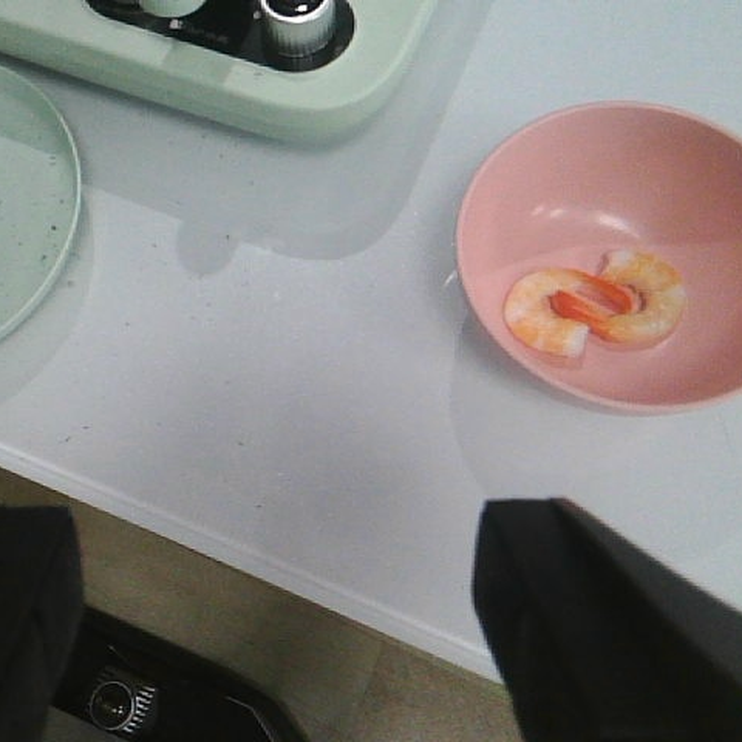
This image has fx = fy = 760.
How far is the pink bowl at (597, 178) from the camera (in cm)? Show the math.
True size ≈ 12.8 cm
Edge pixels: (608, 102), (608, 404)
Size in the image = 404 - 102 = 302 px
Distance from the camera = focal length * true size / size in the image = 760 * 12.8 / 302 = 32.2 cm
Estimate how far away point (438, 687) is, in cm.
102.1
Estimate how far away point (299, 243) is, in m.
0.38
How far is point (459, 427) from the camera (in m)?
0.34
